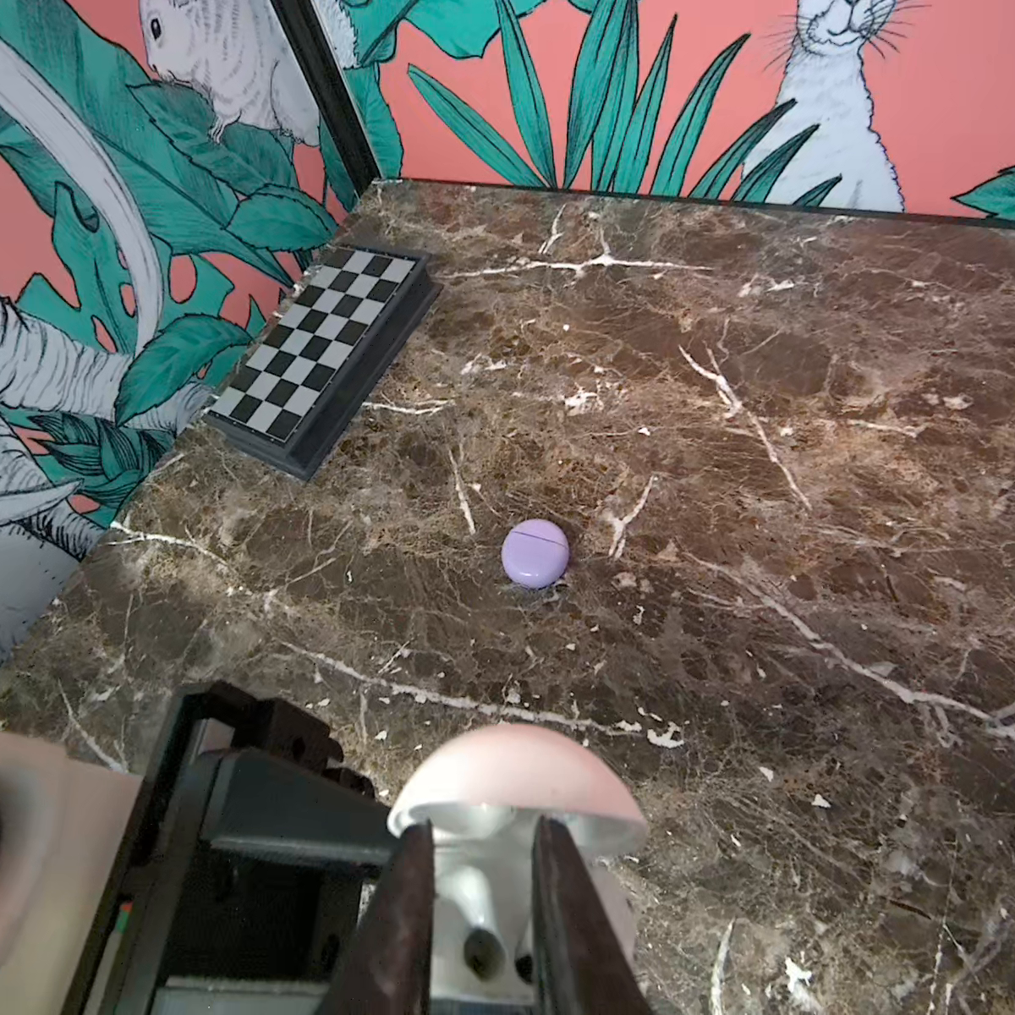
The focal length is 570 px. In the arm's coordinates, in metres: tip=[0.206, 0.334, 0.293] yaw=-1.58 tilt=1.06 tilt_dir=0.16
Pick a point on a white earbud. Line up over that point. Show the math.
White earbud: pixel (476, 906)
Spot straight below the gripper: (493, 857)
Gap right in the picture ≈ -0.003 m
Gap up in the picture ≈ -0.007 m
Picture right, in the arm's axes = (cos(yaw), sin(yaw)) = (cos(-1.58), sin(-1.58)) = (-0.009, -1.000)
Picture up, in the arm's axes = (-sin(yaw), cos(yaw)) = (1.000, -0.009)
Move = gap right · picture right + gap up · picture up = -0.003 · (-0.009, -1.000) + (-0.007) · (1.000, -0.009) = (-0.007, 0.003) m
Target = tip + move = (0.206, 0.334) + (-0.007, 0.003) = (0.199, 0.337) m
Distance to move = √((-0.007)² + 0.003²) = 0.008 m
Lined up already (within 0.02 m)? 0.008 < 0.02, so yes
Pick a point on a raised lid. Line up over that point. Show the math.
Raised lid: pixel (516, 768)
Spot straight below the gripper: (493, 857)
Gap right in the picture ≈ 0.007 m
Gap up in the picture ≈ 0.013 m
Picture right, in the arm's axes = (cos(yaw), sin(yaw)) = (cos(-1.58), sin(-1.58)) = (-0.009, -1.000)
Picture up, in the arm's axes = (-sin(yaw), cos(yaw)) = (1.000, -0.009)
Move = gap right · picture right + gap up · picture up = 0.007 · (-0.009, -1.000) + 0.013 · (1.000, -0.009) = (0.013, -0.007) m
Target = tip + move = (0.206, 0.334) + (0.013, -0.007) = (0.219, 0.327) m
Distance to move = √(0.013² + (-0.007)²) = 0.015 m
Lined up already (within 0.02 m)? 0.015 < 0.02, so yes
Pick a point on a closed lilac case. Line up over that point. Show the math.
Closed lilac case: pixel (535, 552)
Spot straight below the gripper: (493, 857)
Gap right in the picture ≈ -0.027 m (measured parallel to the ground, though from here the point appears right of the landing spot)
Gap up in the picture ≈ 0.197 m
Picture right, in the arm's axes = (cos(yaw), sin(yaw)) = (cos(-1.58), sin(-1.58)) = (-0.009, -1.000)
Picture up, in the arm's axes = (-sin(yaw), cos(yaw)) = (1.000, -0.009)
Move = gap right · picture right + gap up · picture up = -0.027 · (-0.009, -1.000) + 0.197 · (1.000, -0.009) = (0.197, 0.025) m
Target = tip + move = (0.206, 0.334) + (0.197, 0.025) = (0.403, 0.359) m
Distance to move = √(0.197² + 0.025²) = 0.199 m
Lined up already (within 0.02 m)? 0.199 ≥ 0.02, so no
